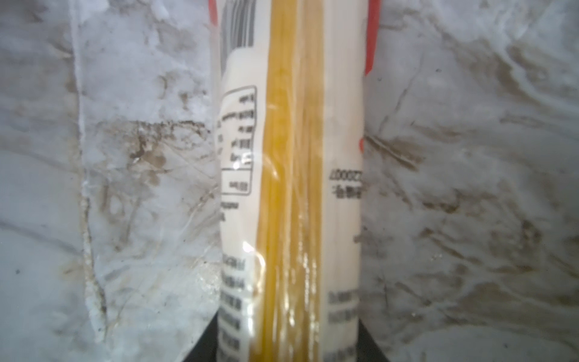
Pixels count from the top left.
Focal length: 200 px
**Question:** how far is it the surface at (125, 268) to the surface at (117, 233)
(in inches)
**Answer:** 0.7

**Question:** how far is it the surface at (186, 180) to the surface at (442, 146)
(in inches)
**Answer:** 5.0

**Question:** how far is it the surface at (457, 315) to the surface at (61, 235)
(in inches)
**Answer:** 7.9

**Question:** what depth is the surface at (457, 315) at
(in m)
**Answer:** 0.096

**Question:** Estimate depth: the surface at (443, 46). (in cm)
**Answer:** 10.0

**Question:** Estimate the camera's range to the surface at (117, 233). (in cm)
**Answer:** 10.4

